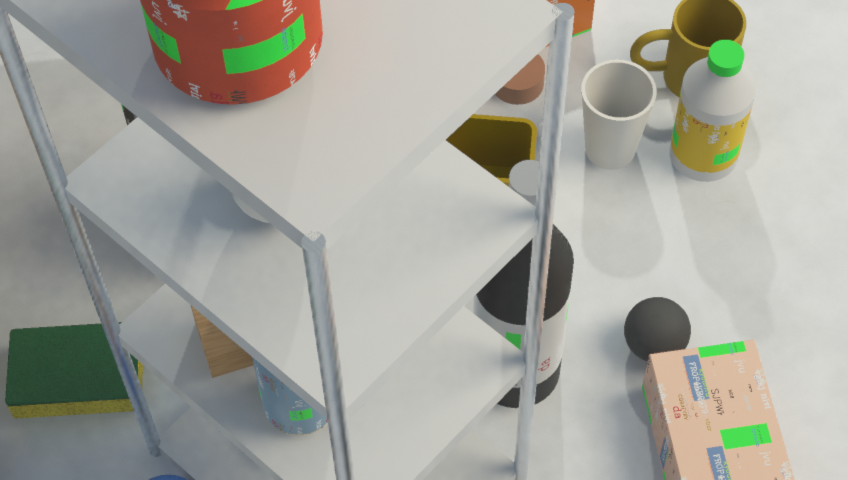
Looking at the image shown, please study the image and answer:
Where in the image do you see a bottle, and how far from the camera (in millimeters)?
[712,114], 1457 millimeters

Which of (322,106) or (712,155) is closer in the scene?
(322,106)

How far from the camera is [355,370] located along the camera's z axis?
0.991 m

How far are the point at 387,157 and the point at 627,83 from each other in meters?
0.726

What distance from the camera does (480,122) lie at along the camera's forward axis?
4.912ft

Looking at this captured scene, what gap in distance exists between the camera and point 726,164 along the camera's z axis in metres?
1.529

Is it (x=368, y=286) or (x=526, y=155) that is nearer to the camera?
(x=368, y=286)

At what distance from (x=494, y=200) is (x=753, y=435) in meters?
0.412

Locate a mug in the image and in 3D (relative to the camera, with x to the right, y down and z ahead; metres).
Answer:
(698, 29), at (0.260, -0.199, 1.598)

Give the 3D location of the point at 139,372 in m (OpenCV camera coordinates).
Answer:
(-0.241, 0.112, 1.433)

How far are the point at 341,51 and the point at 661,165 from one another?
0.742 meters

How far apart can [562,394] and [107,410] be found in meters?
0.386

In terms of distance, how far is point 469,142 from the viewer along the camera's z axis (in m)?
1.526

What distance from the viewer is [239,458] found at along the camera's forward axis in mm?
1394

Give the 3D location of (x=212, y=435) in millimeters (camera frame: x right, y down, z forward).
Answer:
(-176, 163, 1405)

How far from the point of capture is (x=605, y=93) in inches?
60.36

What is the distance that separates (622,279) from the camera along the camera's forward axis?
149.5cm

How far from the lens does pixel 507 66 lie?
33.89 inches

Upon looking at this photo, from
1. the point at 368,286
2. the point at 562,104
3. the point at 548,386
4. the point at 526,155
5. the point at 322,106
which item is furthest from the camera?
the point at 526,155
